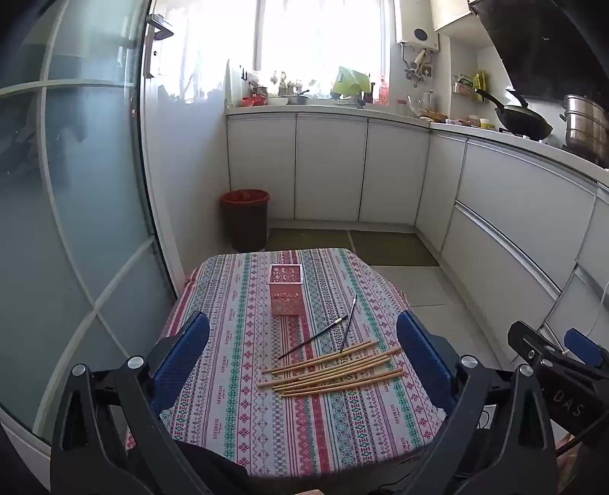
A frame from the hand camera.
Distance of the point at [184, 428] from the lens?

About 27.6 centimeters.

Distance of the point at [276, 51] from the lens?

About 141.1 centimeters.

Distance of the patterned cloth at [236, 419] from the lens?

About 31.4 centimeters.

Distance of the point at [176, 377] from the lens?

About 7.8 centimeters.

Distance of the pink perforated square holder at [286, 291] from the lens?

About 50.6 centimeters.

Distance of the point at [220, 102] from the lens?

About 101.0 centimeters.

